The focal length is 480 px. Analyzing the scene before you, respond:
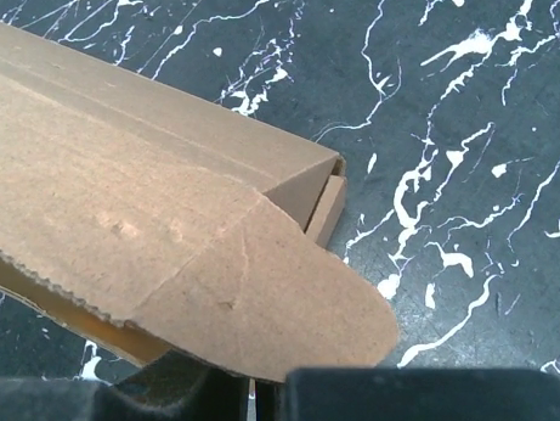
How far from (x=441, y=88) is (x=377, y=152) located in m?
0.04

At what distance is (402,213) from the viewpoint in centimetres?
22.8

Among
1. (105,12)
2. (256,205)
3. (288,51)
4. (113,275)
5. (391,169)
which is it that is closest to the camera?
(113,275)

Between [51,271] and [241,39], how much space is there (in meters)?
0.22

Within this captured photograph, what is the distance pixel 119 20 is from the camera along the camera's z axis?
27.4cm

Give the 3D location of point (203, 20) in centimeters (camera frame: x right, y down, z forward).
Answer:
(-4.2, -10.3, 26.6)

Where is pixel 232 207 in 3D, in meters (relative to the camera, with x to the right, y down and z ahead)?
(-0.009, 0.000, 0.087)

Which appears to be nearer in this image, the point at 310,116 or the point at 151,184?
the point at 151,184

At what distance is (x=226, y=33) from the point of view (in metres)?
0.26

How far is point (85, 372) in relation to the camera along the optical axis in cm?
23.2

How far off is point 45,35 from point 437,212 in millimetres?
237

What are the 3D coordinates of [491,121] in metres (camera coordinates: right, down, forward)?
(0.102, -0.043, 0.232)

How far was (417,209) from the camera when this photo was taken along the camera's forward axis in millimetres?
227

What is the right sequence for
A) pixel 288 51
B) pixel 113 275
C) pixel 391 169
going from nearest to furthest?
pixel 113 275
pixel 391 169
pixel 288 51

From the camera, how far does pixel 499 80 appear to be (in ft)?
0.77

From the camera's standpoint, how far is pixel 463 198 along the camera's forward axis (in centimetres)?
22.6

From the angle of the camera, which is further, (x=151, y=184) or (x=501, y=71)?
(x=501, y=71)

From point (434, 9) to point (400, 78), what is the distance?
0.135ft

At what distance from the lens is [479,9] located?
0.806 feet

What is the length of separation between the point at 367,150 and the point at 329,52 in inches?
2.21

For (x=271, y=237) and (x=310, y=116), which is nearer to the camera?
(x=271, y=237)

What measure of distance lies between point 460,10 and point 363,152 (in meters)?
0.09

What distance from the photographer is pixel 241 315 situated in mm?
70
